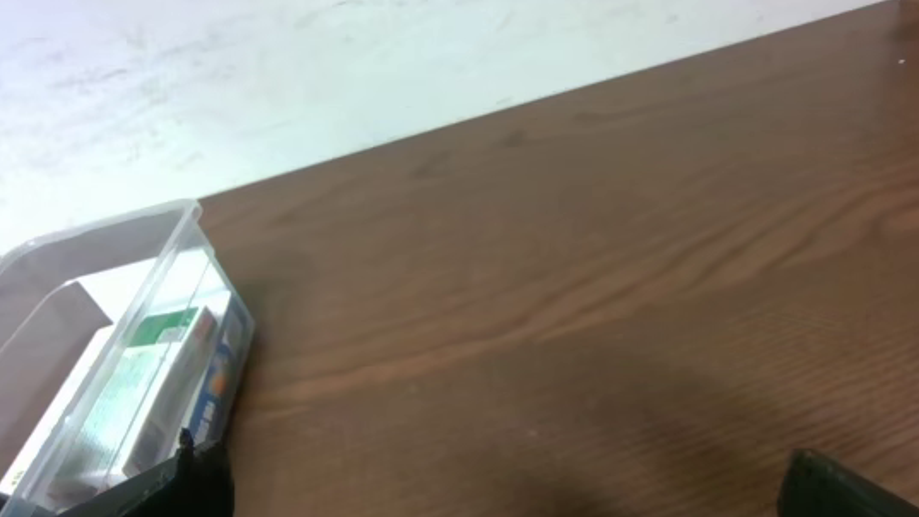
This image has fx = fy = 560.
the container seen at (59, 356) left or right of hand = left
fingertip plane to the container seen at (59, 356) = 0.240 m
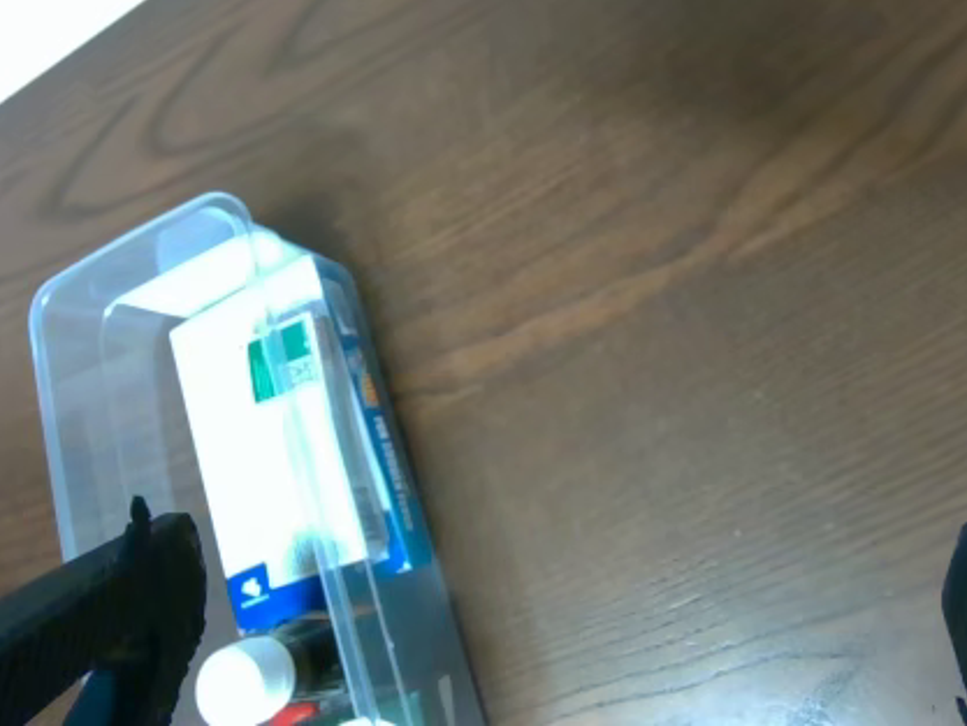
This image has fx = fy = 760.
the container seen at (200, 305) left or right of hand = left
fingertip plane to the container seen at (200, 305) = 0.298 m
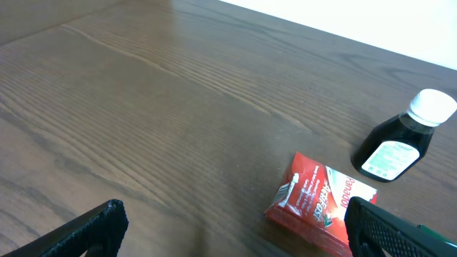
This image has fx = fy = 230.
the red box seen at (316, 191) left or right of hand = right
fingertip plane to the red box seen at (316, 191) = 0.097 m
